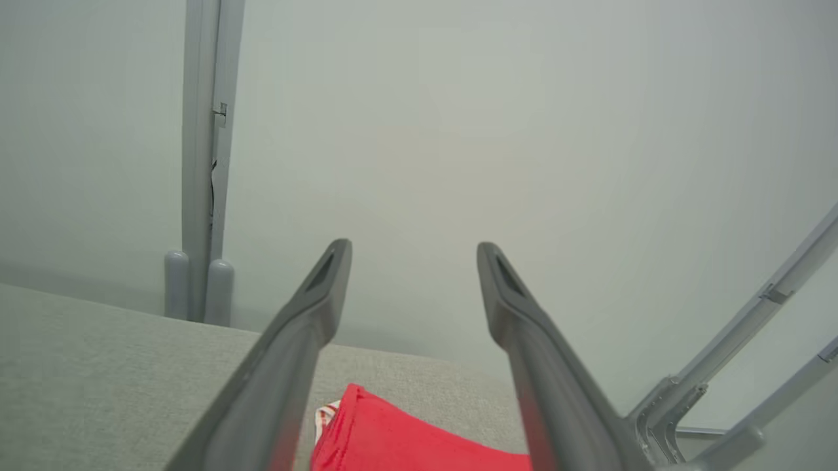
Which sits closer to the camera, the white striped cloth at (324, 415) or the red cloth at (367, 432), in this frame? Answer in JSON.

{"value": "red cloth"}

